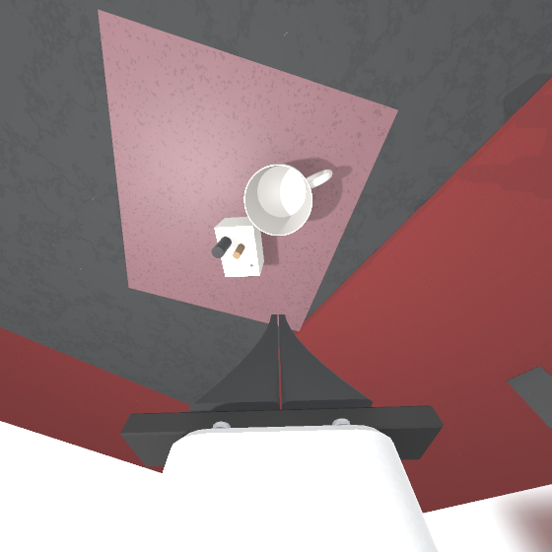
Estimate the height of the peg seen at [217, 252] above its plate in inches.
1.7
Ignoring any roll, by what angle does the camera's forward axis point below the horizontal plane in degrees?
60
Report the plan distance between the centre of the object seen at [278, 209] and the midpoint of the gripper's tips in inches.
1.0
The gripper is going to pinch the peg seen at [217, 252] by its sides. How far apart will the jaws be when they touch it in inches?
0.7
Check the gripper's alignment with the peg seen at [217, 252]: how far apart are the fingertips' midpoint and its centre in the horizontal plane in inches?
4.4
